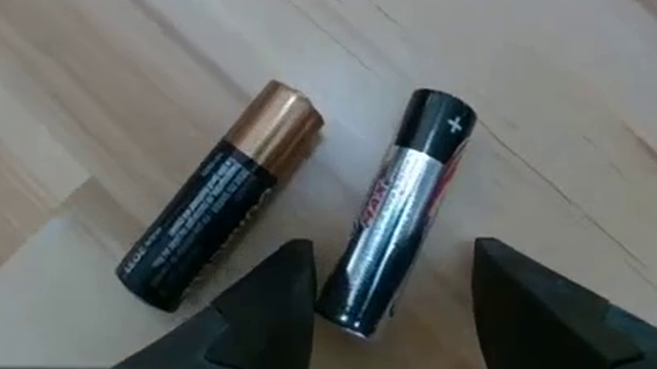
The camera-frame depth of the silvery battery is 4.1 inches.
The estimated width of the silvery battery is 0.5 inches.
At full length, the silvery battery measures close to 2.0 inches.
